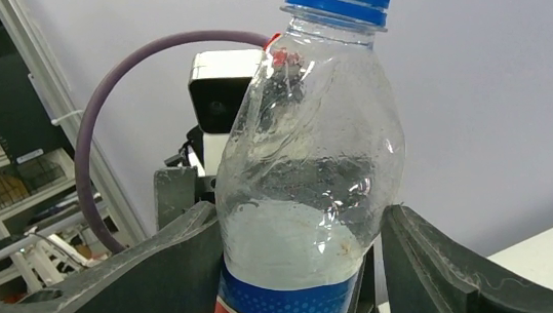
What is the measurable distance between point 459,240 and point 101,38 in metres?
0.729

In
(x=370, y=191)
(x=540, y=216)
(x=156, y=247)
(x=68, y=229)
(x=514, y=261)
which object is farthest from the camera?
(x=68, y=229)

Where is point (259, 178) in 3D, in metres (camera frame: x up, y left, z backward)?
(-0.006, 0.004, -0.122)

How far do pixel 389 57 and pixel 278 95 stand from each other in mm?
680

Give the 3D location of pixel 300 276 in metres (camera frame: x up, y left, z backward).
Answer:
(-0.034, -0.007, -0.124)

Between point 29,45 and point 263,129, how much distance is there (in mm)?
756

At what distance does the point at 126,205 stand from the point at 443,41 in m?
0.618

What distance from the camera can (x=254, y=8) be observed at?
2.443 feet

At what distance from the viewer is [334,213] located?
12.2 centimetres

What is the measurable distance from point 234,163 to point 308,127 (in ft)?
0.079

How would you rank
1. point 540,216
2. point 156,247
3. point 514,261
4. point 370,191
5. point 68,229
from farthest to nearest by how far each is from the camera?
point 68,229 → point 540,216 → point 514,261 → point 370,191 → point 156,247

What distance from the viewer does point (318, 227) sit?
0.122 metres

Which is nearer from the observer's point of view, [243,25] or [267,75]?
[267,75]

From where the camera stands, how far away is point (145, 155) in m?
0.795

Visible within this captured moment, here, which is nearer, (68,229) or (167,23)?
(167,23)

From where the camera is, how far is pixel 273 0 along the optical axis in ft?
2.430

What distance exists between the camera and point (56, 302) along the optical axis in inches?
2.82

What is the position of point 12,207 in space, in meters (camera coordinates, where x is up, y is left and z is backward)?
(-0.296, 1.516, -2.680)

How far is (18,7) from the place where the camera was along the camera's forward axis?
735 mm

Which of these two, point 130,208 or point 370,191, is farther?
point 130,208

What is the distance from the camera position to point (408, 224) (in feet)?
0.392

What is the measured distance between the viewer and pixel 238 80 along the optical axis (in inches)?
8.97
